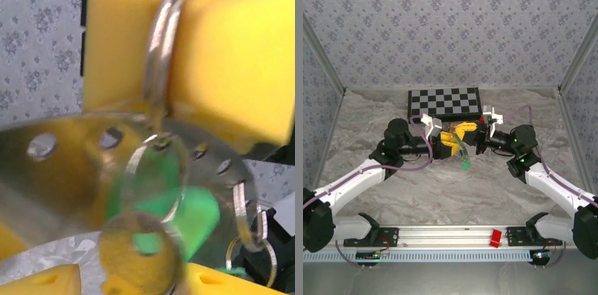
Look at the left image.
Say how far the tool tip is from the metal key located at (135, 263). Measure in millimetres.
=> 16
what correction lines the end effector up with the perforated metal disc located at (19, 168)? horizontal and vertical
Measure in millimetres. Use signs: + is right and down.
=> [-21, -44]
